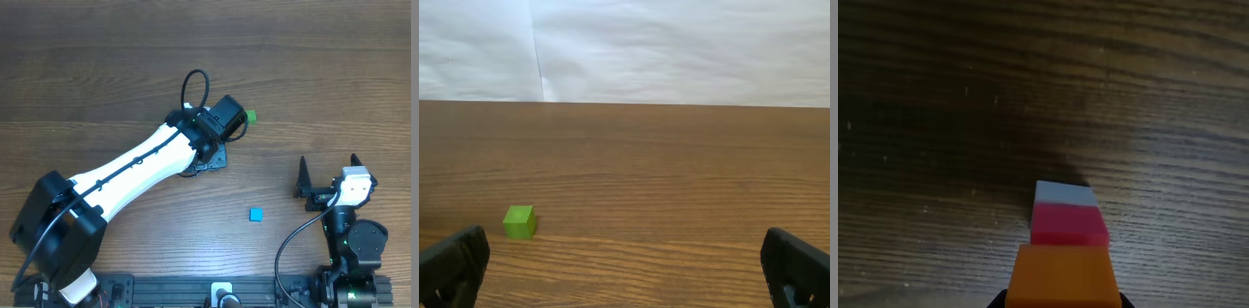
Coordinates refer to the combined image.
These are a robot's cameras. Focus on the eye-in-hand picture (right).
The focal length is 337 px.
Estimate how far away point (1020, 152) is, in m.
0.15
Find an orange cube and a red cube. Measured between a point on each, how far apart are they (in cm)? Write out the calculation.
Orange cube: pixel (1062, 302), depth ≈ 7.3 cm
Red cube: pixel (1070, 222), depth ≈ 11.1 cm
Offset in the image plane ≈ 1.4 cm
Depth offset = 11.1 − 7.3 = 3.8 cm
Total distance = √(offset in the image plane² + depth offset²) = √(1.4² + 3.8²) = 4.0 cm
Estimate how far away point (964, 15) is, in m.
0.14
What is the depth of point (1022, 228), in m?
0.16
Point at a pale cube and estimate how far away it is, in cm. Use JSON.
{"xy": [1065, 194], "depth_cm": 14.1}
